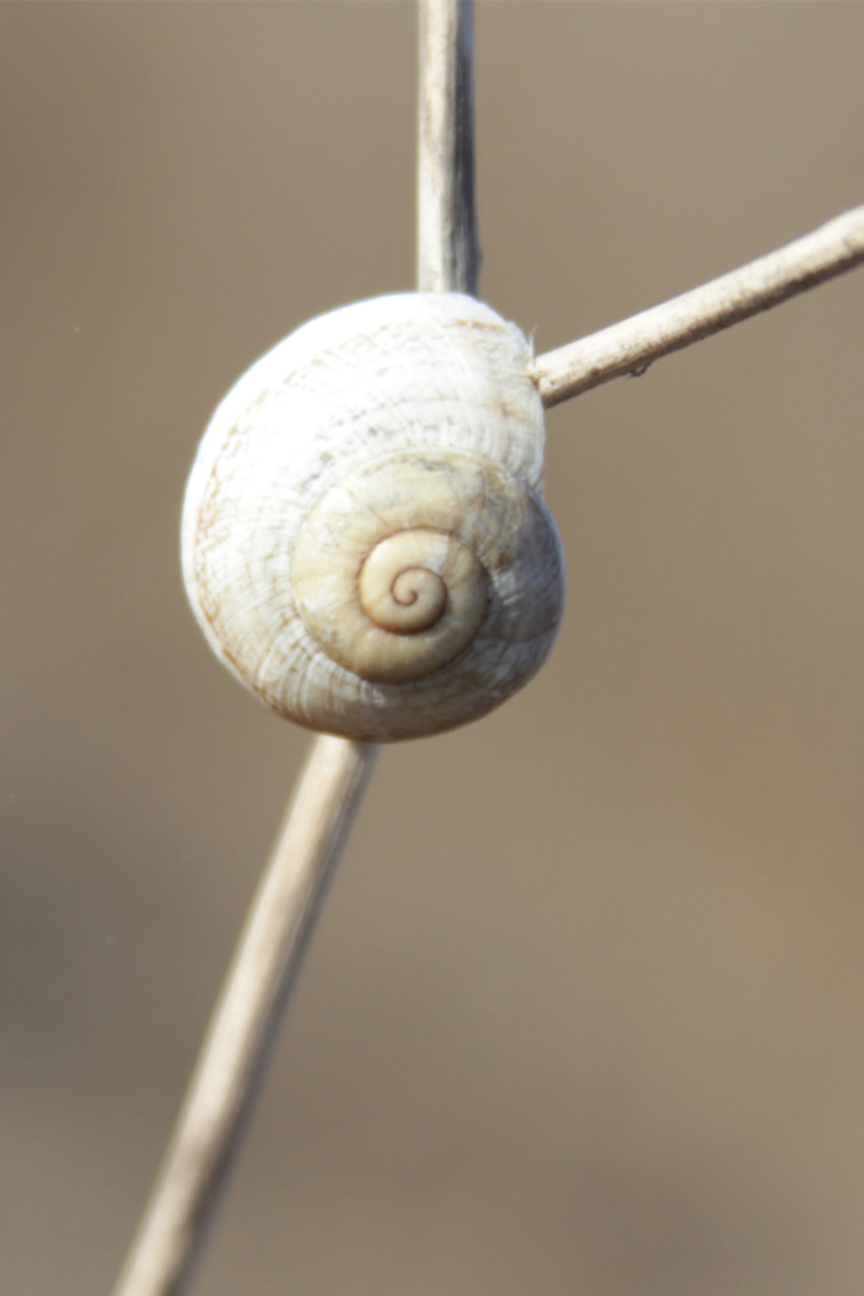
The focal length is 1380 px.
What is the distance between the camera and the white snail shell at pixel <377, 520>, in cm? About 4.9 cm.
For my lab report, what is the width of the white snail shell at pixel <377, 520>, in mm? Close to 14 mm.
